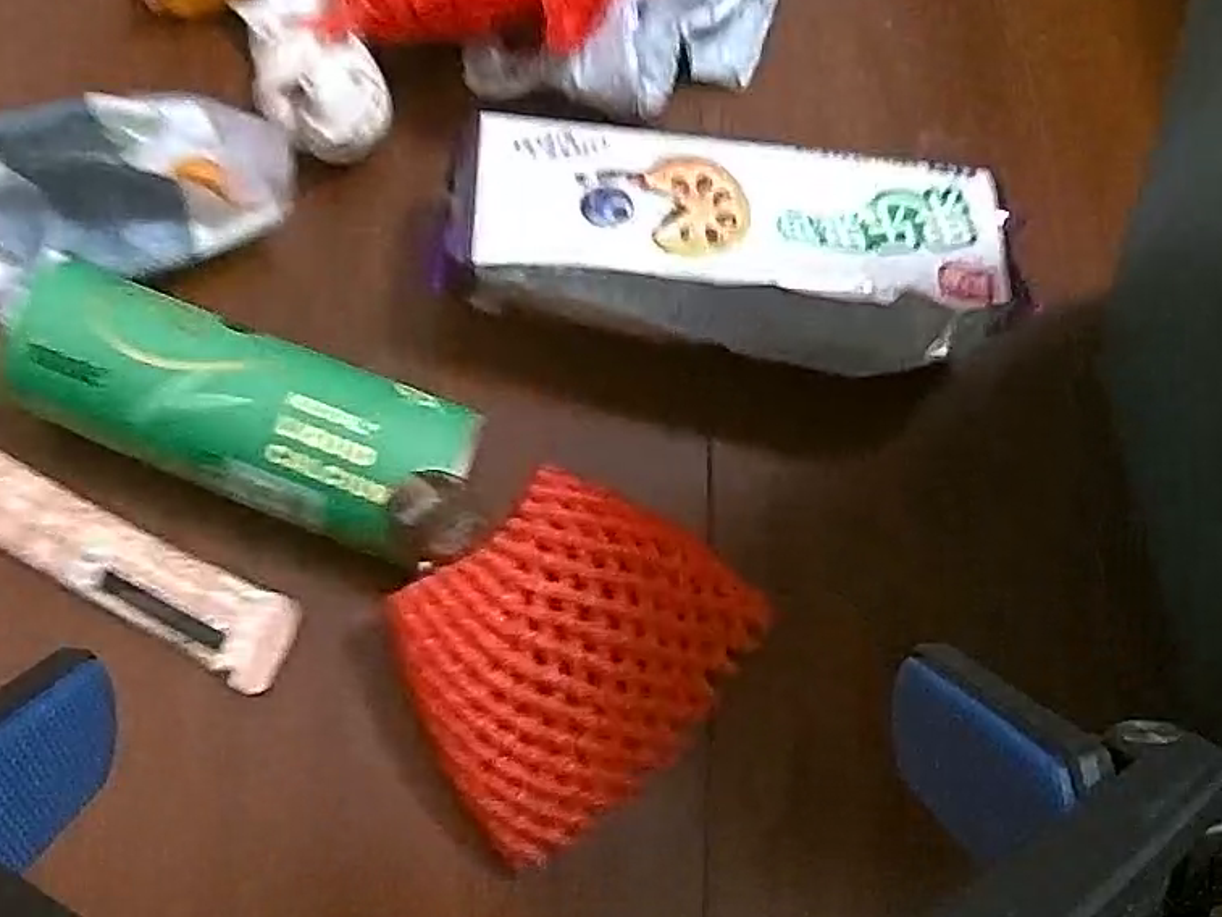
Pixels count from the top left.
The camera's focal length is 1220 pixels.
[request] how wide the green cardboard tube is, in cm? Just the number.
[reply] 4.3
